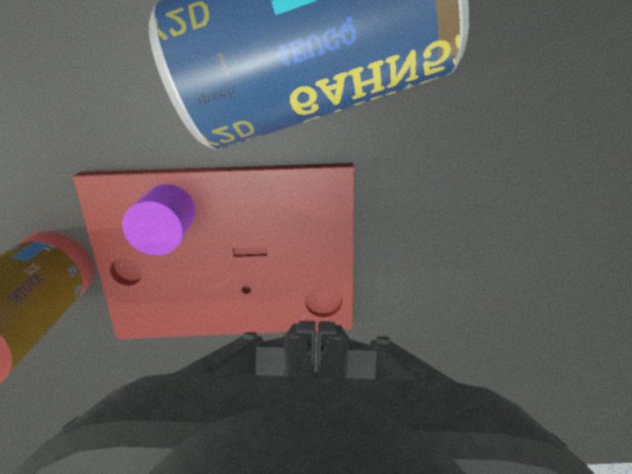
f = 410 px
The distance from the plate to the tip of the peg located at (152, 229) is 3.1 centimetres.
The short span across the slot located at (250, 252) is 0.6 centimetres.
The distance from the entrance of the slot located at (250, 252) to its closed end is 0.4 centimetres.
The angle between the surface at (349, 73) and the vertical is 59 deg.
